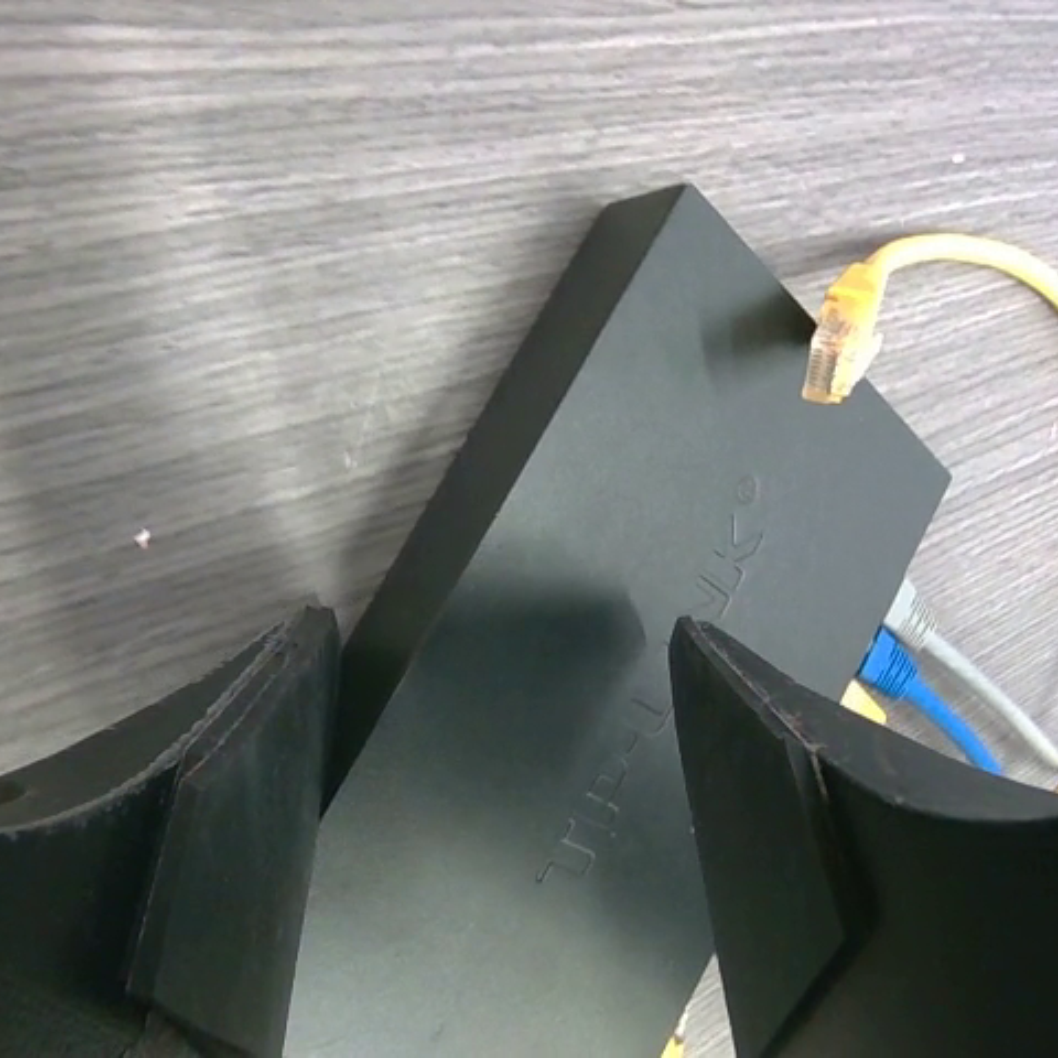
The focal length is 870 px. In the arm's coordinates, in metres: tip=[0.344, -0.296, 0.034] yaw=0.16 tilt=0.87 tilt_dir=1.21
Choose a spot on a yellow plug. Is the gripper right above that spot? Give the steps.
Yellow plug: pixel (845, 342)
Going straight down, the gripper lands at: (507, 639)
Gap right in the picture ≈ 0.062 m
Gap up in the picture ≈ 0.052 m
Picture right, in the arm's axes = (cos(yaw), sin(yaw)) = (cos(0.16), sin(0.16)) = (0.987, 0.159)
Picture up, in the arm's axes = (-sin(yaw), cos(yaw)) = (-0.159, 0.987)
Move = gap right × picture right + gap up × picture up = 0.062 × (0.987, 0.159) + 0.052 × (-0.159, 0.987) = (0.053, 0.061) m
New position = tip + move = (0.344, -0.296) + (0.053, 0.061) = (0.397, -0.235) m
Distance to move = √(0.053² + 0.061²) = 0.081 m
Lined up (within 0.02 m)? 0.081 ≥ 0.02, so no
